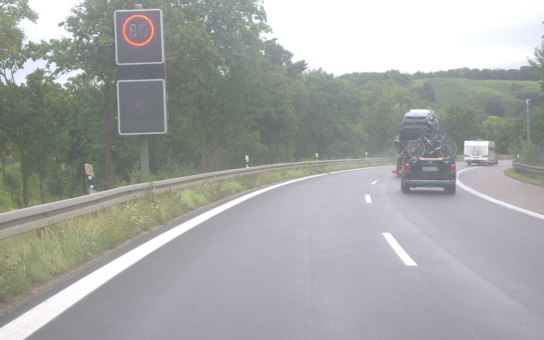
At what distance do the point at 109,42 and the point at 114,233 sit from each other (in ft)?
75.0

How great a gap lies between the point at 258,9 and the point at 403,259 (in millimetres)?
53405

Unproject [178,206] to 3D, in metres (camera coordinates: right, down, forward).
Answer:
(-2.00, 0.76, 24.35)

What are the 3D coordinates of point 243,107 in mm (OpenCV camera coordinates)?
(-1717, -3699, 67574)

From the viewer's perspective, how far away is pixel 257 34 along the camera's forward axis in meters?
65.9

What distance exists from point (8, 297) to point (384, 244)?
882 centimetres

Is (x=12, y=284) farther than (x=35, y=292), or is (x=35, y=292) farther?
(x=35, y=292)

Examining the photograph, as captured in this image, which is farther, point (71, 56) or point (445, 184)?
point (445, 184)

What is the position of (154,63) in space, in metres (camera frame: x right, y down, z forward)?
(-3.44, -3.10, 33.41)

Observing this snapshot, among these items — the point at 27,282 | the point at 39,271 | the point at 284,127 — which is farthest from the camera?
the point at 284,127

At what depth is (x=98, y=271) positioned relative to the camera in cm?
1403

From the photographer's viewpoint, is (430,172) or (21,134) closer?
(430,172)

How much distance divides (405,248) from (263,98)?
59.8m

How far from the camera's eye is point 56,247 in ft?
47.2

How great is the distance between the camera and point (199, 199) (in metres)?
28.4

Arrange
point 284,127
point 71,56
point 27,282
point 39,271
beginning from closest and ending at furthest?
point 27,282
point 39,271
point 71,56
point 284,127

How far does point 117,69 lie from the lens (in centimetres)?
3793

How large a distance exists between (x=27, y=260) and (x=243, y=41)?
52225mm

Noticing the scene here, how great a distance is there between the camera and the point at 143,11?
3330cm

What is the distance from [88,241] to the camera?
15514 mm

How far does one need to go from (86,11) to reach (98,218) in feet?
65.6

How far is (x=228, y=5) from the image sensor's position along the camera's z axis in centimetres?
6604

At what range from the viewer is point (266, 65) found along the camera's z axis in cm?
7875
